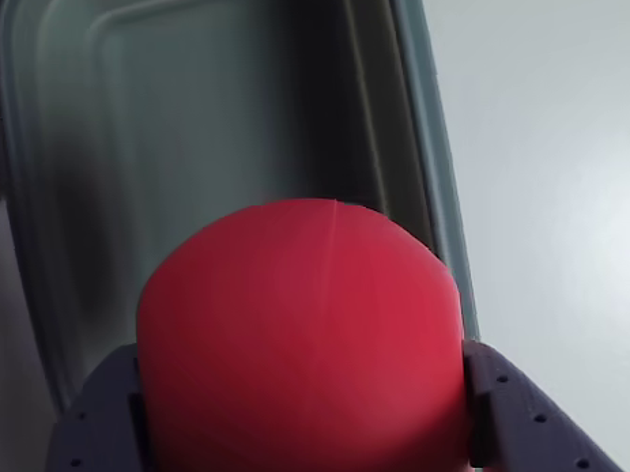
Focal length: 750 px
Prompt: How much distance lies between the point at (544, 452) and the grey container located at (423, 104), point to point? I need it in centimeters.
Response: Around 10.5 cm, point to point.

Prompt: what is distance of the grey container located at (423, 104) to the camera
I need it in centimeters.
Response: It's roughly 17.9 cm from the lens.

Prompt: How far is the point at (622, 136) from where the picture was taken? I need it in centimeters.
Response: It's about 23.1 cm away.

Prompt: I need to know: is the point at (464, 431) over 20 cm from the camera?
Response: nope

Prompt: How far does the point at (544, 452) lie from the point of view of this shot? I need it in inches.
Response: It's about 3.7 in away.

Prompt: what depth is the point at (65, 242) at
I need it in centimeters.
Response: The depth is 21.6 cm.

